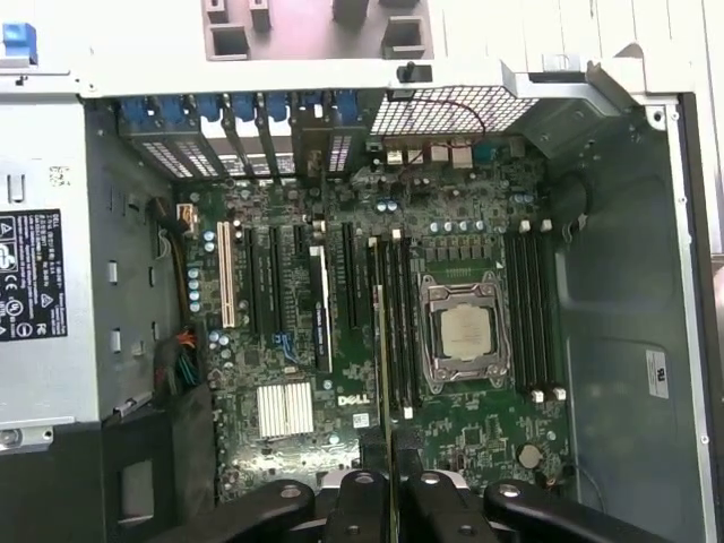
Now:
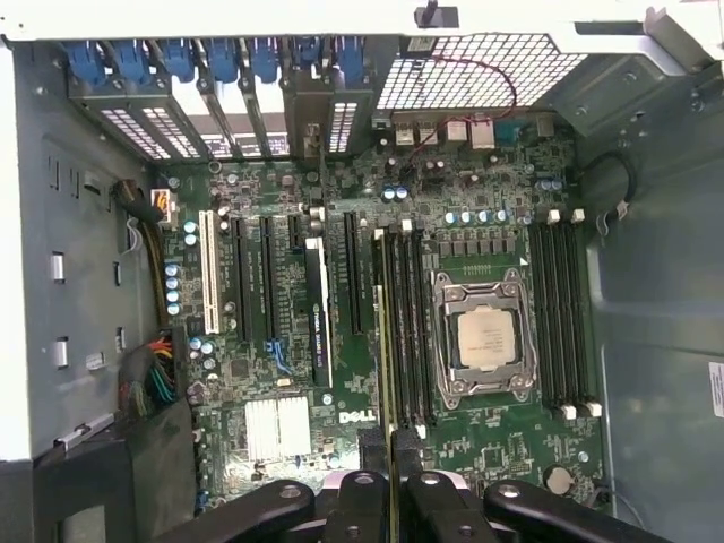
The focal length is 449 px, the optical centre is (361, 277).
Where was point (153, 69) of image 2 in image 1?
[186, 111]
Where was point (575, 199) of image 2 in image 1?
[545, 210]
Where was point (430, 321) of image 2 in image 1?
[417, 317]
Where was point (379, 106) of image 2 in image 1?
[372, 133]
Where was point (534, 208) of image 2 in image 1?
[509, 219]
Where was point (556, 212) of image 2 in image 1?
[526, 222]
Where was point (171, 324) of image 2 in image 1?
[192, 319]
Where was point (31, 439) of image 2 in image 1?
[99, 406]
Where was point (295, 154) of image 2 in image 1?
[300, 172]
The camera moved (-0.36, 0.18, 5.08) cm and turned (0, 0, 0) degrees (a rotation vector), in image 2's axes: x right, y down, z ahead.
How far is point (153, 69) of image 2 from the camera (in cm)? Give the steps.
Same point in image 1: (186, 111)
Lens distortion: small
Corrected for the turn = (186, 111) rotated by (0, 0, 0) degrees = (186, 111)
Parallax in y = 111 - 69 = 42 px
Pixels from centre = 111 - 277 = -166 px
Depth = (focal length × move down - pixels from centre × move ahead) / parallax = (449 × 0.18 - (-166) × 5.08) / 42 = (80.82 - (-843.28)) / 42 = 924.1 / 42 = 22.0 cm
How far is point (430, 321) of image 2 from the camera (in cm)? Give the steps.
Same point in image 1: (417, 317)
Lens distortion: small
Corrected for the turn = (417, 317) rotated by (0, 0, 0) degrees = (417, 317)
Parallax in x = 417 - 430 = -13 px
Pixels from centre = 417 - 361 = 56 px
Depth = (focal length × move right - pixels from centre × move ahead) / parallax = (449 × (-0.36) - 56 × 5.08) / (-13) = (-161.64 - 284.48) / (-13) = -446.12 / (-13) = 34.3 cm
